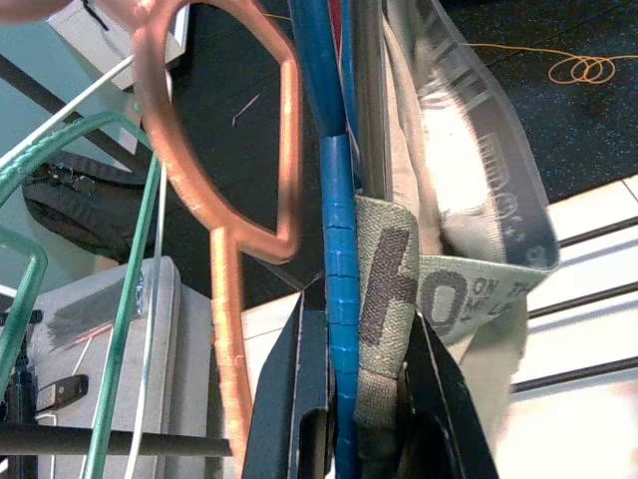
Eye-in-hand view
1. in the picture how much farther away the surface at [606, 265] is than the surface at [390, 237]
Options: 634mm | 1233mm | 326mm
634mm
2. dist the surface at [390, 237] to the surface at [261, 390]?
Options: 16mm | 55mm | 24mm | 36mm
36mm
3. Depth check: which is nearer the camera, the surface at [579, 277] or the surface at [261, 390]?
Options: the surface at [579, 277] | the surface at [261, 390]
the surface at [261, 390]
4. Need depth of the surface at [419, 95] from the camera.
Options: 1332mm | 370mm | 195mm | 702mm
195mm
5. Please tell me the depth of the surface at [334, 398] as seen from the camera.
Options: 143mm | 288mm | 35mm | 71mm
71mm
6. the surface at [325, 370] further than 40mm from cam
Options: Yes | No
Yes
